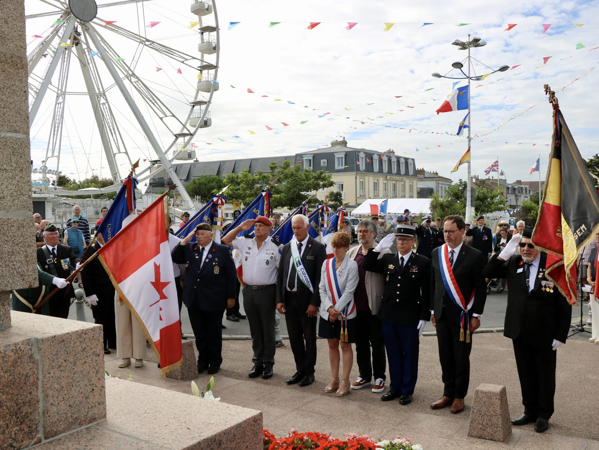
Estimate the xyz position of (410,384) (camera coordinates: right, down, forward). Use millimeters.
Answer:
(1132, 1624, 5441)

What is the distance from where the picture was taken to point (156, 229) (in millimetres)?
5139

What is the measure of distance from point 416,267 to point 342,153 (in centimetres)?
5691

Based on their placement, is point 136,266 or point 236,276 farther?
point 236,276

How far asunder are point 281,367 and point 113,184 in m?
22.5

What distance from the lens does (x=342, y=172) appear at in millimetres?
61234

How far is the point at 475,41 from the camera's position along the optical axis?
2062 centimetres

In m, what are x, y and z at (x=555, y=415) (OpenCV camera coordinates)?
(2.41, 1.79, 4.98)

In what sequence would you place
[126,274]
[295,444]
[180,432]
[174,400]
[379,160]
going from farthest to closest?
1. [379,160]
2. [126,274]
3. [295,444]
4. [174,400]
5. [180,432]

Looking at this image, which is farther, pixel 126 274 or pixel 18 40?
pixel 126 274

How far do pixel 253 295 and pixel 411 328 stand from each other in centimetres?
208

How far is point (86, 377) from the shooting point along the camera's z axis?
100 inches

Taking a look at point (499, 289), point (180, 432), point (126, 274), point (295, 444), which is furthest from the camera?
point (499, 289)

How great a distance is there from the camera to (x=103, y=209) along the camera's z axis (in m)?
14.0

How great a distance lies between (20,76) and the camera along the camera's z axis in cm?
257

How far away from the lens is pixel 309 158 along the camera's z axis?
6327 cm

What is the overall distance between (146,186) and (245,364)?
2209cm

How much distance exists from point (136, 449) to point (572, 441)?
3.58 metres

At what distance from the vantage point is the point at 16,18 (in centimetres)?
258

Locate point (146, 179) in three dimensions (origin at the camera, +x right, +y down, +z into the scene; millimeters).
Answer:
(-7170, -2136, 25341)

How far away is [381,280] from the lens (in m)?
5.95

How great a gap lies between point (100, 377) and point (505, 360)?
5741 mm
